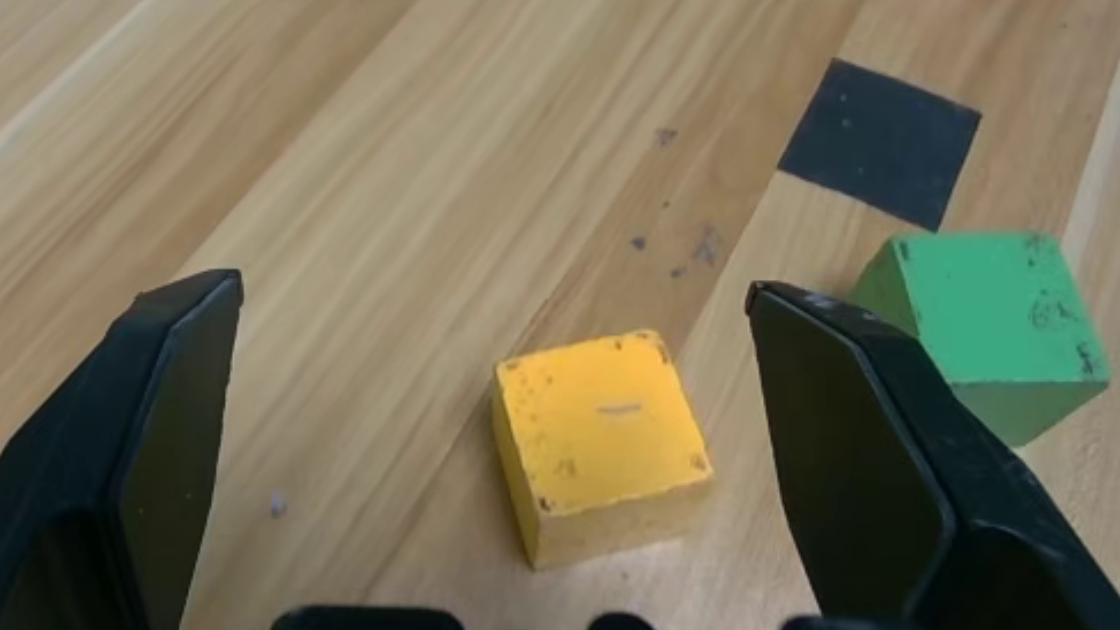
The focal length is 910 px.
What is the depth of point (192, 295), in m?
0.104
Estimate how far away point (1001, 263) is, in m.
0.207
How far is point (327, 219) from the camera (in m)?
0.270
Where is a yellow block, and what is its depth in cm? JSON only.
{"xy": [603, 447], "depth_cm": 18.9}
